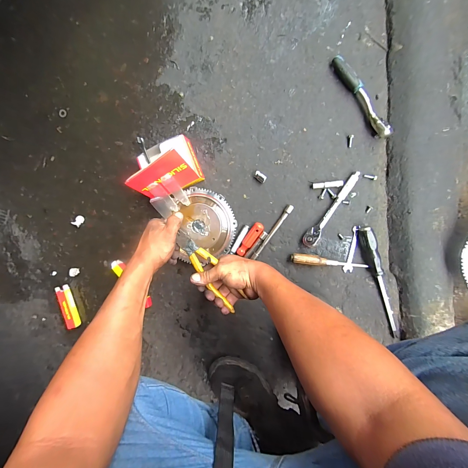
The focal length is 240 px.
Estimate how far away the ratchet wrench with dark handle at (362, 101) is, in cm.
51.3
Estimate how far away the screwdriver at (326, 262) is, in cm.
55.1
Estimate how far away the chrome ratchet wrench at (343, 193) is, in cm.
53.8
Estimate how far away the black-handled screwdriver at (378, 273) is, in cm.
53.2
